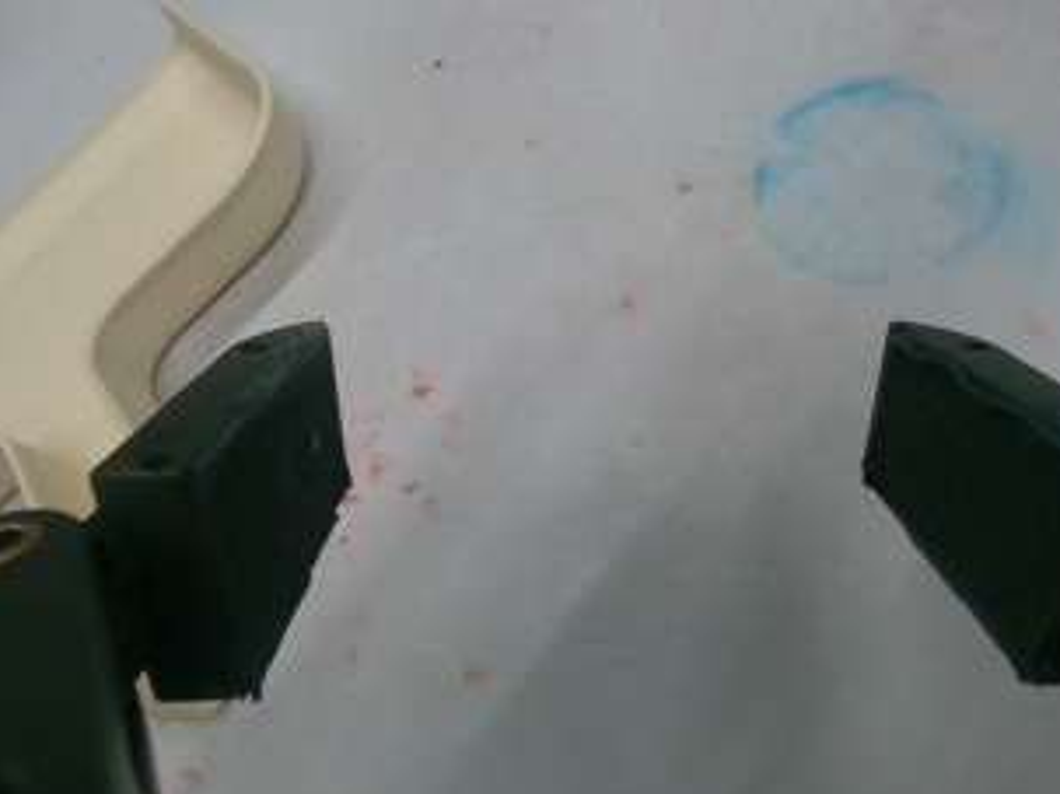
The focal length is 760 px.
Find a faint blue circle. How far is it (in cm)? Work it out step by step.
Pixel: (879, 176)
Endpoints: (759, 214), (986, 144)
Size in pixels = √((986 - 759)² + (214 - 144)²) = 238 px
Physical size ≈ 4.3 cm
Depth = focal length · physical size / size in pixels = 760 · 4.3 / 238 = 13.7 cm
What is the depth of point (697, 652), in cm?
12.0
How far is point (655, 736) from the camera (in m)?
0.117
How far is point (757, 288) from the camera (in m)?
0.144
